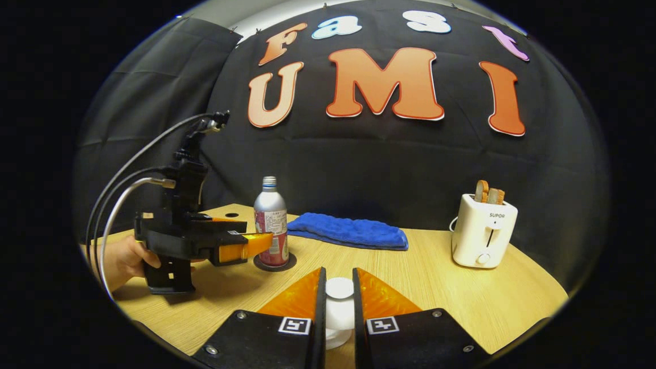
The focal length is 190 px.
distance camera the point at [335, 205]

61.9 centimeters

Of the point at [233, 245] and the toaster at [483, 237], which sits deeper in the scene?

The toaster at [483, 237]

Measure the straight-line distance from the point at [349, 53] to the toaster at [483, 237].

72.6 centimeters

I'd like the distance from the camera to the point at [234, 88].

74.2 centimeters

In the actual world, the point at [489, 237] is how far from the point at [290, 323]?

37.9 centimeters

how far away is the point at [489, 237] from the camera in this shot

23.5 centimeters

